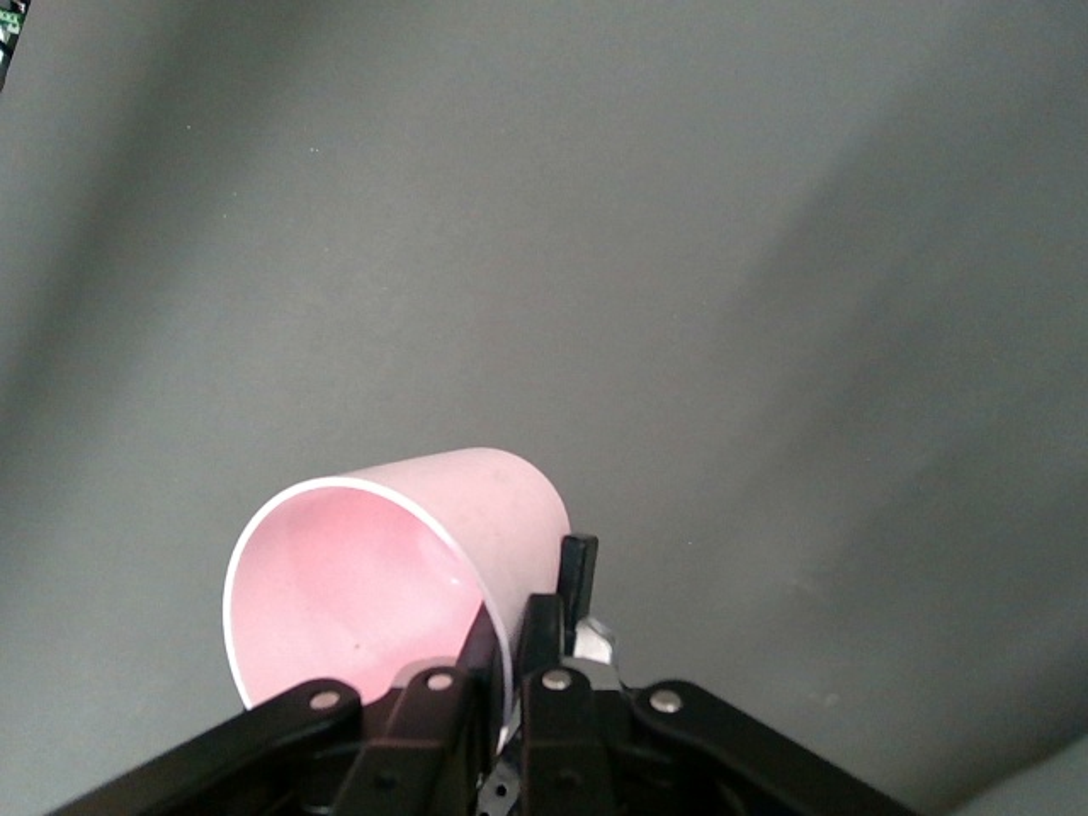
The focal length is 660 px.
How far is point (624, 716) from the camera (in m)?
0.115
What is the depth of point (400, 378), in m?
0.604
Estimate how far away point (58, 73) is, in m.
0.544
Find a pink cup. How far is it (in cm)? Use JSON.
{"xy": [361, 577], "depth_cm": 21.2}
